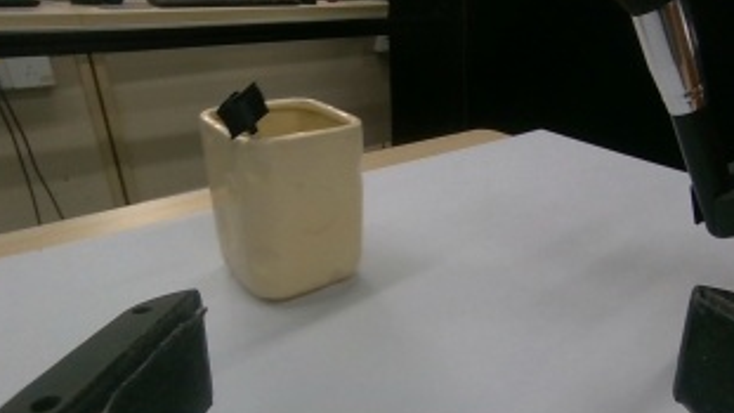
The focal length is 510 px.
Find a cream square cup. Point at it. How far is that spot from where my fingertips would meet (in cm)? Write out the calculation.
Where the fingertips would meet: at (439, 305), depth: about 11.2 cm
Cream square cup: at (286, 171), depth: about 28.4 cm
Ahead = object depth - fingertip depth = 28.4 - 11.2 = 17.2 cm
Right of the fingertips: about -6.8 cm
Down from the fingertips: about -6.4 cm
Straight-line distance = sqrt(ahead^2 + right^2 + down^2) = sqrt(17.2^2 + (-6.8)^2 + (-6.4)^2) = 19.6 cm
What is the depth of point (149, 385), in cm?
7.2
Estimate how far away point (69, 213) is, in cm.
133.6
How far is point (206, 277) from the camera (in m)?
0.355
